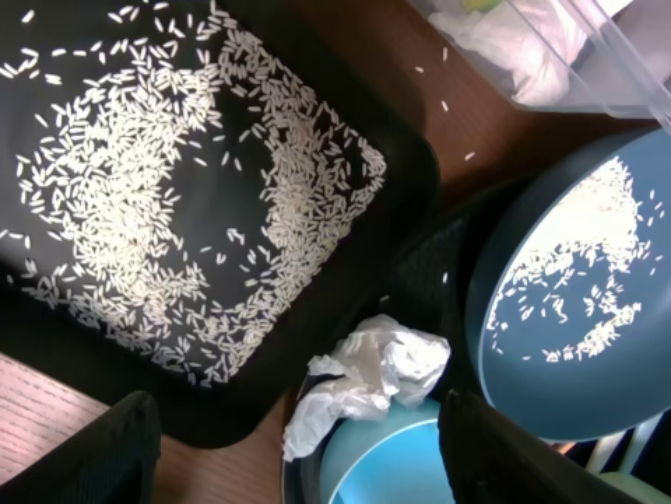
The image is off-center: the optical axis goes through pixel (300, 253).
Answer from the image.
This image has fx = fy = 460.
> From the gripper's fingertips, what is the position of the white tissue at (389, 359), in m? Axes: x right, y down, z forward.
(0.048, 0.023, 0.150)
